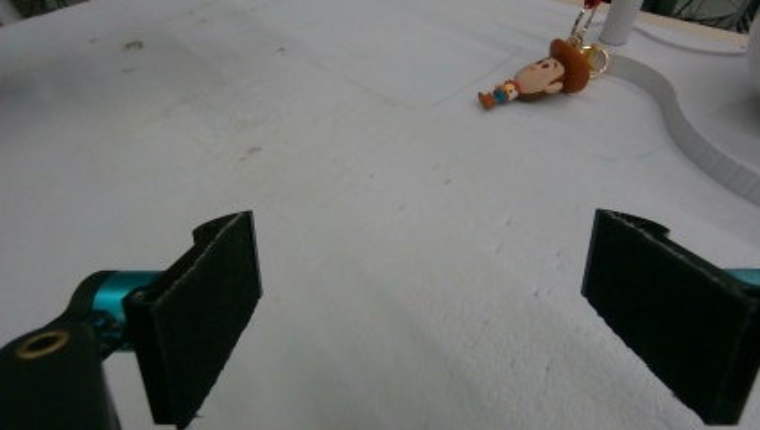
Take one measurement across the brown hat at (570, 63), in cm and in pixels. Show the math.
Actual size ≈ 3.5 cm
Edges: (563, 41), (579, 90)
Size in pixels = √((579 - 563)² + (90 - 41)²) = 52 px
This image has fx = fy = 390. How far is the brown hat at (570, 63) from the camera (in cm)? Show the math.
Distance from the camera = focal length × actual size / size in pixels = 390 × 3.5 / 52 = 26.2 cm
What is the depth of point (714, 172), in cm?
21.4
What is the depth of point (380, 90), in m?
0.297
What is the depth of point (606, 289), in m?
0.092
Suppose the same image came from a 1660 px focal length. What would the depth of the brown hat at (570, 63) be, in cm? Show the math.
Distance from the camera = focal length × actual size / size in pixels = 1660 × 3.5 / 52 = 111.7 cm
